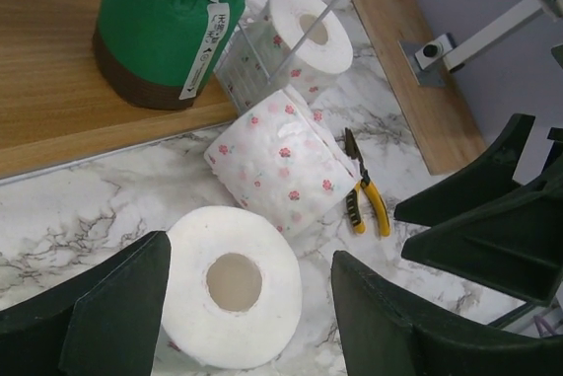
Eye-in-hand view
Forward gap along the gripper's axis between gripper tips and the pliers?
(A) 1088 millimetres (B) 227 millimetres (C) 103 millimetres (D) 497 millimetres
B
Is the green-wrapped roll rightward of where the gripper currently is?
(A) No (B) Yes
A
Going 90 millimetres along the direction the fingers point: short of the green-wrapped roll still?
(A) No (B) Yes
B
